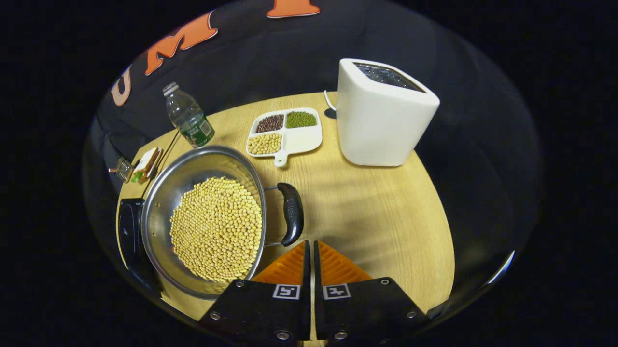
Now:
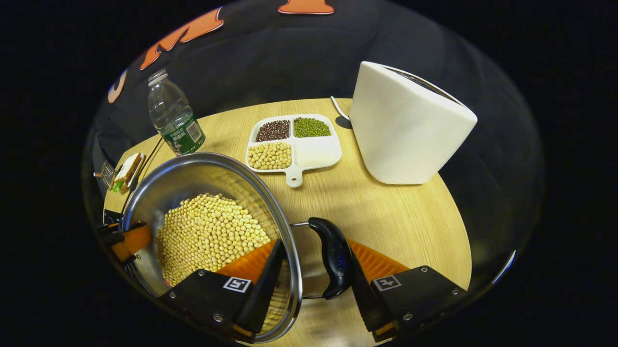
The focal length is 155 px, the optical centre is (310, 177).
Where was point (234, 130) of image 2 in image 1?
[239, 125]
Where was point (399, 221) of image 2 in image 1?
[368, 198]
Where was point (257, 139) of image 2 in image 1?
[256, 131]
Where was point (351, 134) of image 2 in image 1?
[335, 123]
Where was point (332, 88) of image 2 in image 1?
[327, 82]
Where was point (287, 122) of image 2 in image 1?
[281, 116]
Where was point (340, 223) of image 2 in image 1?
[315, 197]
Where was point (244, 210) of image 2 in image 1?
[241, 186]
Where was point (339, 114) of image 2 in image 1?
[328, 107]
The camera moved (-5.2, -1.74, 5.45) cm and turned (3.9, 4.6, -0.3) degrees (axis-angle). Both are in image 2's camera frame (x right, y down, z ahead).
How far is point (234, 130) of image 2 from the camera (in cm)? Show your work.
Match in image 1: (239, 125)
Lens distortion: too large to triangulate
Depth by eye ~ 32.6 cm
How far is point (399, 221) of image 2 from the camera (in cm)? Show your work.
Match in image 1: (368, 198)
Lens distortion: too large to triangulate
Depth by eye ~ 19.0 cm
